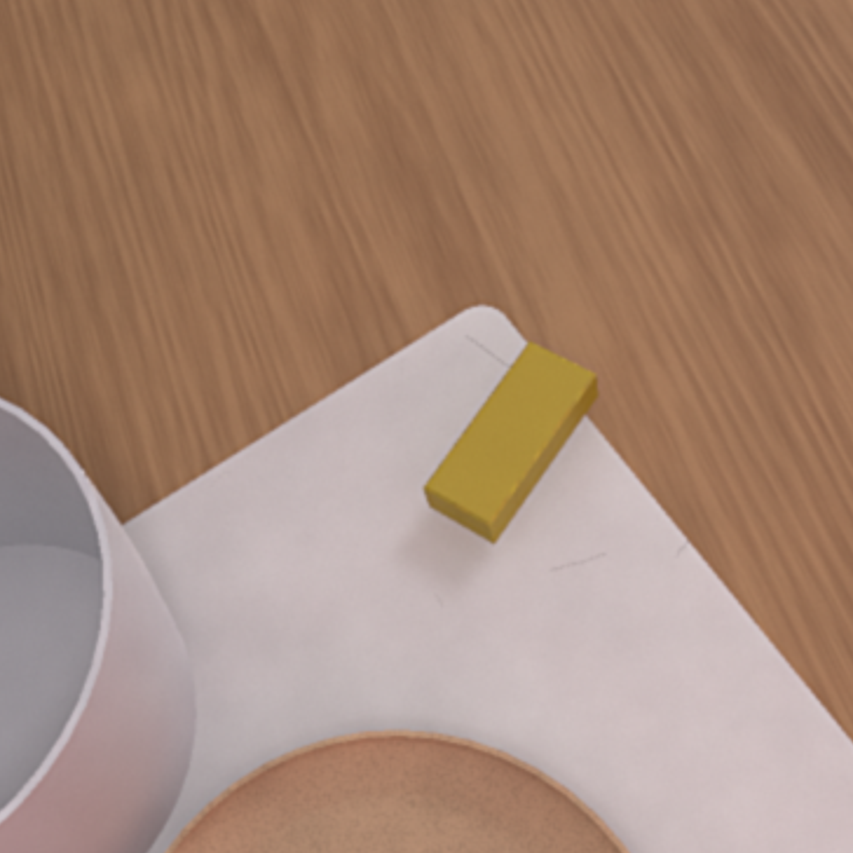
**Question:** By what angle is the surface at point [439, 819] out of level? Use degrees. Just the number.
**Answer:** 0

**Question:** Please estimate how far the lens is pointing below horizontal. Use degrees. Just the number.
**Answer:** 62

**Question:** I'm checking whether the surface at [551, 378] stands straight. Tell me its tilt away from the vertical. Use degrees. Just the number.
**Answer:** 90

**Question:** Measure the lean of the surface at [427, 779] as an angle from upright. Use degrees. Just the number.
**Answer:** 65

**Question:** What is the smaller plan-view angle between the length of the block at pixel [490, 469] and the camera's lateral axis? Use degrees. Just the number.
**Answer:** 55

